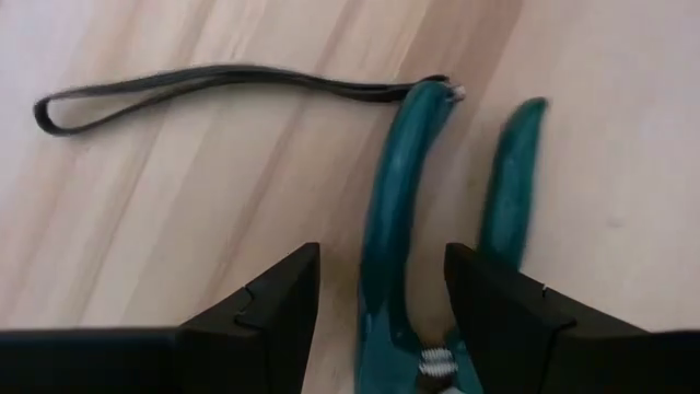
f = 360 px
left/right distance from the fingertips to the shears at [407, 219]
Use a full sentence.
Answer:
The side offset from the fingertips to the shears at [407, 219] works out to 5 mm to the right.
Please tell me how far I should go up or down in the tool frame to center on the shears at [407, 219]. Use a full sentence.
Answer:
In the end effector frame, the vertical misalignment between the approach axis and the shears at [407, 219] is 17 mm up.
